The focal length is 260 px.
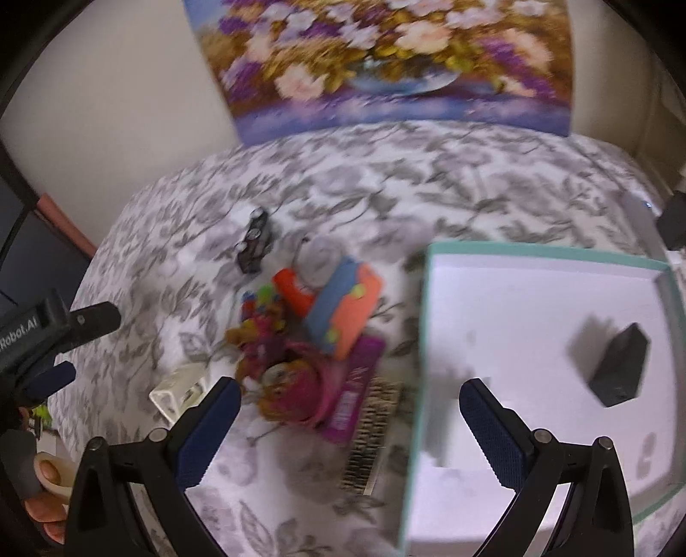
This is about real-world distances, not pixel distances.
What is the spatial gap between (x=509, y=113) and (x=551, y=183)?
157mm

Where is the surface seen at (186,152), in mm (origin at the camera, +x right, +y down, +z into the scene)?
(-394, -365, 480)

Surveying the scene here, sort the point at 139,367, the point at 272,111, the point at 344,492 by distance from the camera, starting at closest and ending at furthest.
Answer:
1. the point at 344,492
2. the point at 139,367
3. the point at 272,111

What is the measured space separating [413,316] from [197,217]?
35.2 cm

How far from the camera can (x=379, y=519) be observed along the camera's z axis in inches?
5.21

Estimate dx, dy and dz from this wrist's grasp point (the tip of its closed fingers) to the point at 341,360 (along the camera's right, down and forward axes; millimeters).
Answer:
(-5, 5, 54)

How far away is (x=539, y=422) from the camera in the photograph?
0.131 meters

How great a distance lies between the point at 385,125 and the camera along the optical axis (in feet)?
1.107

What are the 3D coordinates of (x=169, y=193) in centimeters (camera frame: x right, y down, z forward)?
(-39.1, -23.9, 44.4)

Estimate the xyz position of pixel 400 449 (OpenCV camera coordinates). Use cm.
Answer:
(3.5, 9.9, 15.4)

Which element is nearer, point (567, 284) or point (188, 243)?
point (567, 284)

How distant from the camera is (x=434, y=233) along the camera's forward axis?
22.3cm

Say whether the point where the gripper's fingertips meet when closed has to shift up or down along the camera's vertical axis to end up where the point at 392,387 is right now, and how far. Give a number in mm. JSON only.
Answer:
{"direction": "down", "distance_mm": 19}

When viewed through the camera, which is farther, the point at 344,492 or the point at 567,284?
the point at 567,284

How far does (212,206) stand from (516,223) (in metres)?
0.401

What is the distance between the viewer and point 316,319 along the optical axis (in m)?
0.173

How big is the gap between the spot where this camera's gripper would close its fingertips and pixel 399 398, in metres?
0.062

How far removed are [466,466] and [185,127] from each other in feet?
2.423

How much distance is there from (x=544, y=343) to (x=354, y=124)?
0.403 metres

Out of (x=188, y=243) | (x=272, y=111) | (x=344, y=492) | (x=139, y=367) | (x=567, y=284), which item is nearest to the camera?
(x=344, y=492)

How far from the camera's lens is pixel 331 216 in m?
0.263

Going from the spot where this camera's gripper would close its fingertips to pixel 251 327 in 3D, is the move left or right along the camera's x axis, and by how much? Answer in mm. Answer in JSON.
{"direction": "left", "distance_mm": 70}

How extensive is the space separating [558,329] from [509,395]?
67 millimetres

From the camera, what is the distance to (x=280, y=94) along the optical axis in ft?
1.068

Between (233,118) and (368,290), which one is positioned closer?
(368,290)

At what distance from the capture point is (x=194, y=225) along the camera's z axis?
337mm

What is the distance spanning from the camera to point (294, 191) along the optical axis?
11.33 inches
